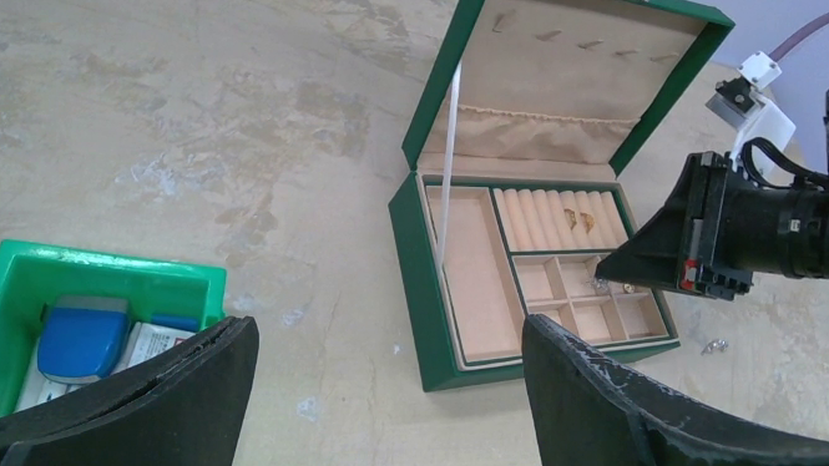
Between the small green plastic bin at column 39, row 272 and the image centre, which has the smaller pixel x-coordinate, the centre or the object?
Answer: The object
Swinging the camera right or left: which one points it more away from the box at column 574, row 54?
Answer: Left
